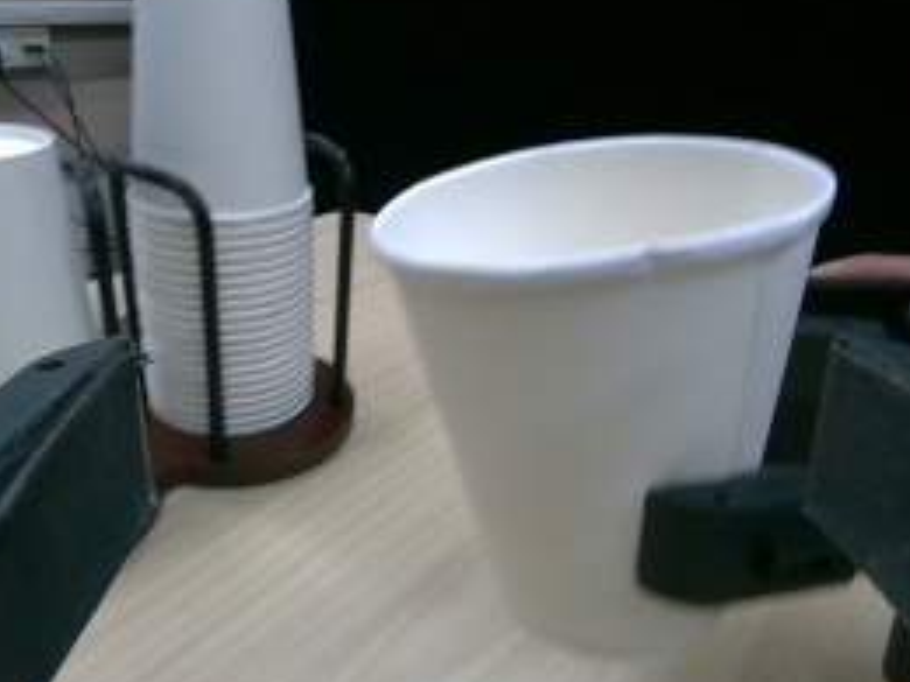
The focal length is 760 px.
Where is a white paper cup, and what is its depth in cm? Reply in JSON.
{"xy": [596, 260], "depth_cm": 11.4}
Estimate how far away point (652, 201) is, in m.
0.163
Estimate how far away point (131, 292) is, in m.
0.318
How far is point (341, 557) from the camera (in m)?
0.279
